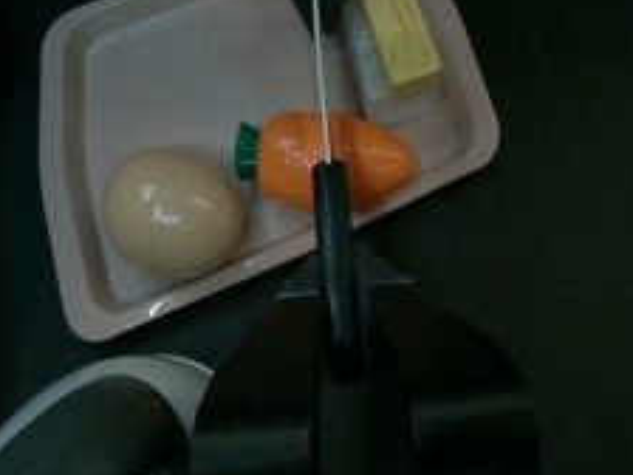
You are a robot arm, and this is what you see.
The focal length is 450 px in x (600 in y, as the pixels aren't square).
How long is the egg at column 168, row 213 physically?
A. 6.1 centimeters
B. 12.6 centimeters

A.

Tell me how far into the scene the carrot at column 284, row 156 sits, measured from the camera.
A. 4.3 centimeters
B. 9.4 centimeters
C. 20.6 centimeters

C.

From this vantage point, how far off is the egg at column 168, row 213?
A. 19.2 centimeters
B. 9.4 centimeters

A.

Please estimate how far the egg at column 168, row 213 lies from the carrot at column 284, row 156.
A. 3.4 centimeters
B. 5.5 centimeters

B.

